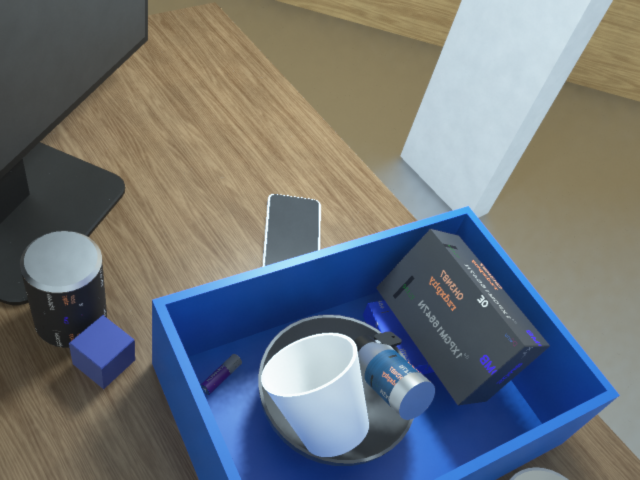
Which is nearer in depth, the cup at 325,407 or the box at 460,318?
the cup

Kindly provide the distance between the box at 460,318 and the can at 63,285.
39.1 cm

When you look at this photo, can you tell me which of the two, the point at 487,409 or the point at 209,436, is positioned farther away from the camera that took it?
the point at 487,409

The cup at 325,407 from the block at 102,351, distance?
23.8 cm

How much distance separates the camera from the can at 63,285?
61.6 cm

